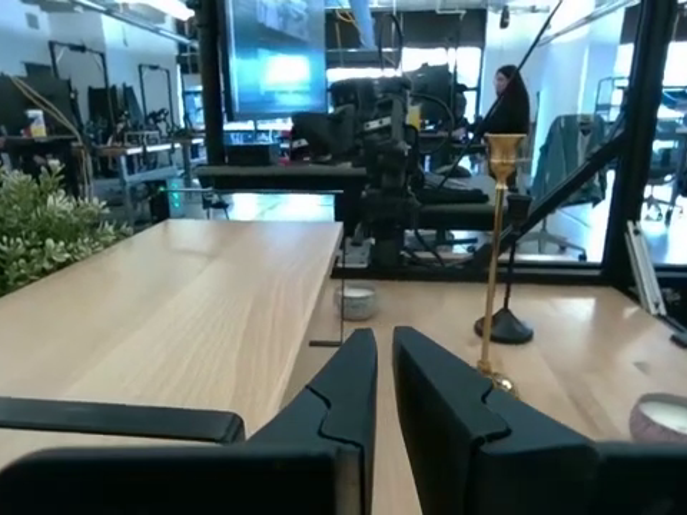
Ranking the spot at (354, 231) and the spot at (666, 351) by depth, the farther comes out as the spot at (354, 231).
Ranking the spot at (108, 494) and the spot at (150, 59) by depth, the farther comes out as the spot at (150, 59).
Ranking the spot at (573, 278) and the spot at (110, 89) by depth, the farther comes out as the spot at (110, 89).
Measured in 3D, the distance from the spot at (110, 89) to the spot at (150, 59) is 58 centimeters.
The camera is separated from the spot at (206, 266) by 35 centimeters.
The direct distance between the spot at (108, 494) and the spot at (666, 351) works out to 63 centimeters.
The spot at (354, 231) lies at a distance from the spot at (206, 266) of about 62 centimeters.
